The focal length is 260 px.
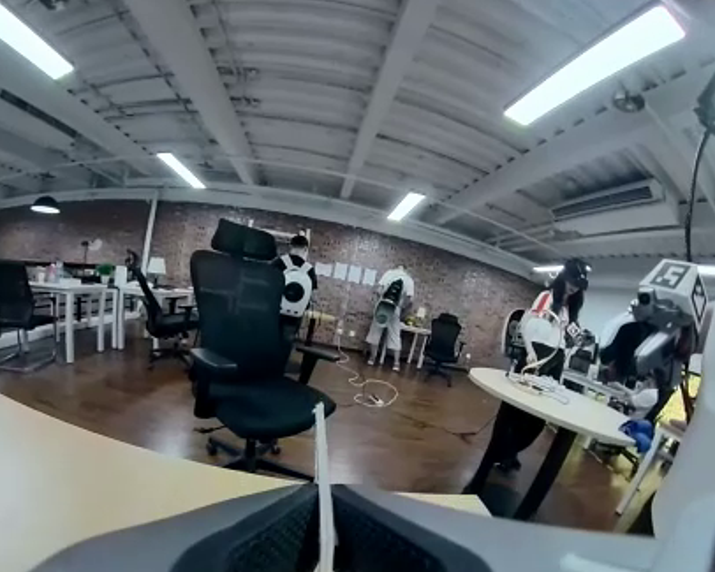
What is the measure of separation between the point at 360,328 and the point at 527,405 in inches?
151.99

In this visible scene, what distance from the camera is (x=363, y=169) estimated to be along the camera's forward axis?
146.38 inches

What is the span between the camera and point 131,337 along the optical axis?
2660 millimetres

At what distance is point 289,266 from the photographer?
7.851 feet

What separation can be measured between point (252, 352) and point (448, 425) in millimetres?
2000

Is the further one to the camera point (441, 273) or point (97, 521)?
point (441, 273)

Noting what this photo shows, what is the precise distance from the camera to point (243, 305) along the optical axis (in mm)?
1118

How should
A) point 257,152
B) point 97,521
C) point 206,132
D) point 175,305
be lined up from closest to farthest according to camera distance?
point 97,521 → point 175,305 → point 206,132 → point 257,152

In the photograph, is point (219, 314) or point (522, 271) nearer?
point (219, 314)

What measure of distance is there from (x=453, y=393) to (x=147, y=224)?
17.783ft

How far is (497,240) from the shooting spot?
4805 millimetres

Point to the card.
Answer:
(319,509)

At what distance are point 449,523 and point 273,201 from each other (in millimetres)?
4706

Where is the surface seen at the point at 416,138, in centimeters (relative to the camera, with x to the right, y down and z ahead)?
(65.3, -160.0, 284.5)

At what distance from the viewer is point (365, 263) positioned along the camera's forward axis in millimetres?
4706

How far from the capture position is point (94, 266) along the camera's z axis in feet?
8.050

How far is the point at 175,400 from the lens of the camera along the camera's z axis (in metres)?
1.527

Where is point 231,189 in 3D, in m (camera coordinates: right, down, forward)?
(-1.939, -1.629, 3.998)
